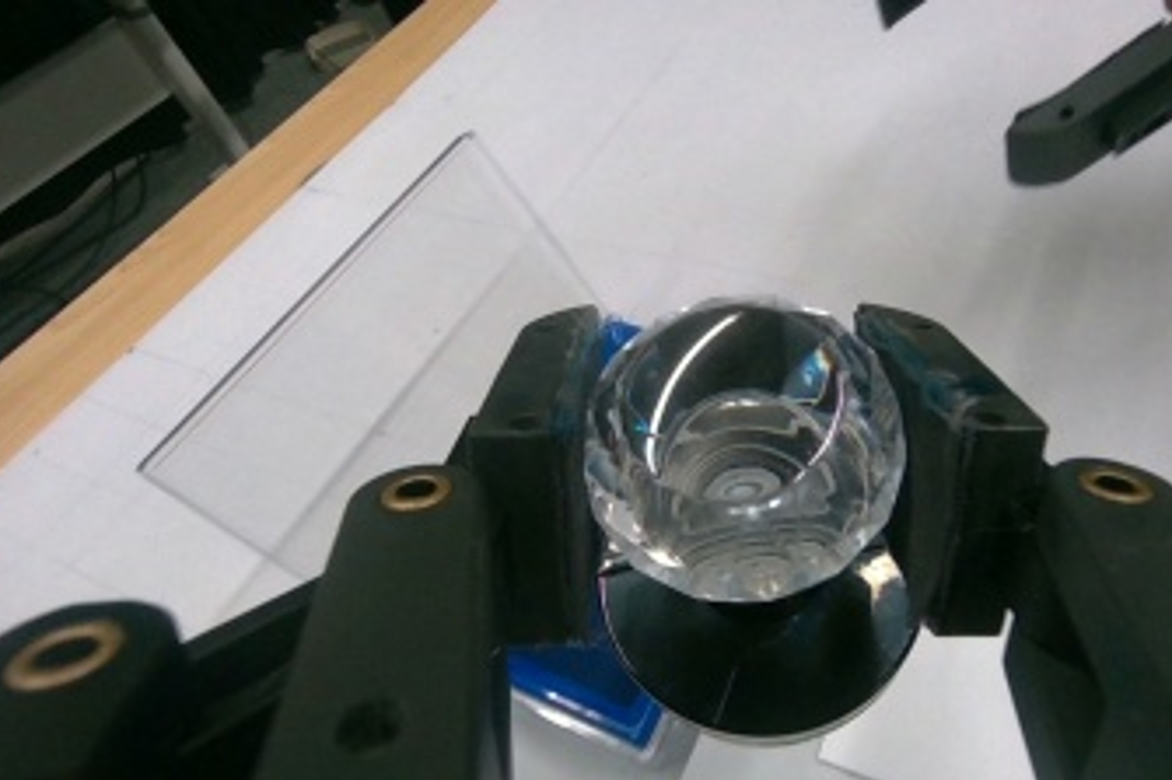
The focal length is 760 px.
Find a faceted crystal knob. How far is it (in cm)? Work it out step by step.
Location: (743, 417)
Endpoints: (745, 302), (745, 599)
Apparent size = 599 - 302 = 297 px
True size ≈ 3.4 cm
Distance = focal length * true size / apparent size = 760 * 3.4 / 297 = 8.7 cm
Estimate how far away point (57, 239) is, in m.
1.528
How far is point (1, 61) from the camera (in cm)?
128.7
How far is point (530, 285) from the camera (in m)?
0.265
